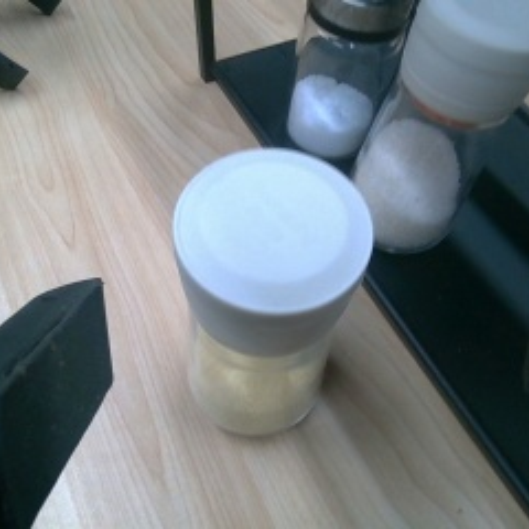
Question: Estimate the white-capped jar located at (272, 221)'s real width, not how big it looks in the image.
Answer: 1.8 in

Question: Camera-to-white-capped jar located at (272, 221) range?
Answer: 5.2 in

